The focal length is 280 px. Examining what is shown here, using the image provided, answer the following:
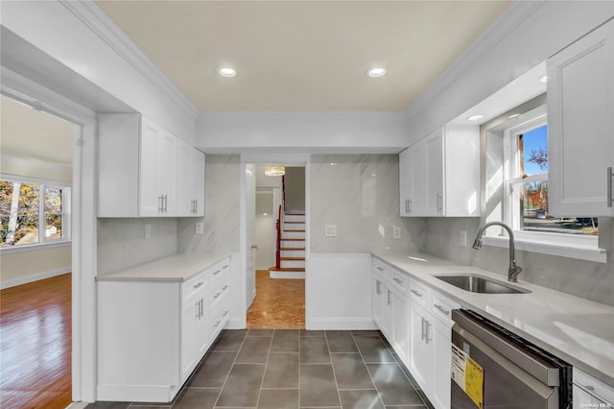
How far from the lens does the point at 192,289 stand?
237cm

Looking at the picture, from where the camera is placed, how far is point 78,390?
212cm

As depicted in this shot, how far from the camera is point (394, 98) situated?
2.83 meters

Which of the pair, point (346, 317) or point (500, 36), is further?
point (346, 317)

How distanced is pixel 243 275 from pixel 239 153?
1.51 meters

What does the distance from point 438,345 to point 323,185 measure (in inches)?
86.9

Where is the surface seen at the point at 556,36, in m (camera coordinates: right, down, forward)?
(1.20, -0.81, 1.37)

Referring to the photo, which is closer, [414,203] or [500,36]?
[500,36]

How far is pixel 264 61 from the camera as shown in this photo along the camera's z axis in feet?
7.00

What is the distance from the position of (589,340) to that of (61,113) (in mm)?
3058

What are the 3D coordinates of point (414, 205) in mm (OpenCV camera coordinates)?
(1183, 16, 3119)

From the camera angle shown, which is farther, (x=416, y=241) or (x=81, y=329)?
(x=416, y=241)

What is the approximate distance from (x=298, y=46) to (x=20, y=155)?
627 centimetres

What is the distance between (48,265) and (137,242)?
5.21m

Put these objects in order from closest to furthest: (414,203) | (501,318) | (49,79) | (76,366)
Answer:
(501,318)
(49,79)
(76,366)
(414,203)

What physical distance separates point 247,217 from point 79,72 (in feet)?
8.30

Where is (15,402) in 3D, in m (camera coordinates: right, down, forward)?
(-2.13, 1.45, 2.08)

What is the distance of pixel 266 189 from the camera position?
299 inches

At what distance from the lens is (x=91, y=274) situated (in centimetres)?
212

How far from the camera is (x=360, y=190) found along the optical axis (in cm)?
362

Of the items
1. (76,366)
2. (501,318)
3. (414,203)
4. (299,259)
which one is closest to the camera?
(501,318)

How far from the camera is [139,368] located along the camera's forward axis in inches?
83.7

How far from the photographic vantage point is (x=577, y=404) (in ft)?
3.17
